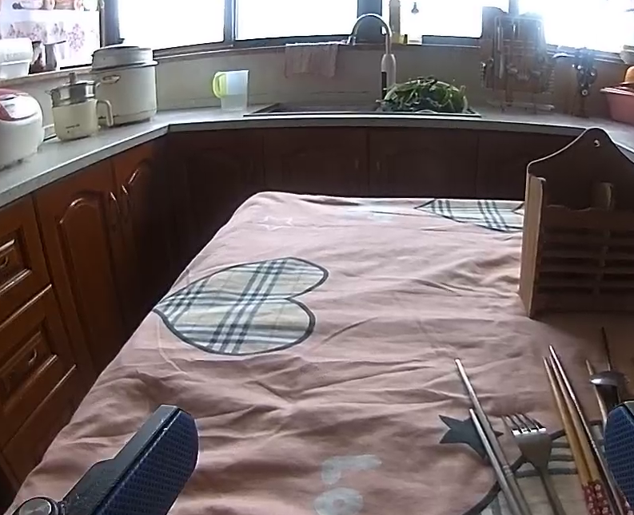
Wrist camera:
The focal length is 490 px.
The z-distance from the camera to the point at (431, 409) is 33.9 centimeters.
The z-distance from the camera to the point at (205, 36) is 223.9 centimeters.
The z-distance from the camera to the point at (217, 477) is 29.0 centimeters.
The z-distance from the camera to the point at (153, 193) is 161.0 centimeters.
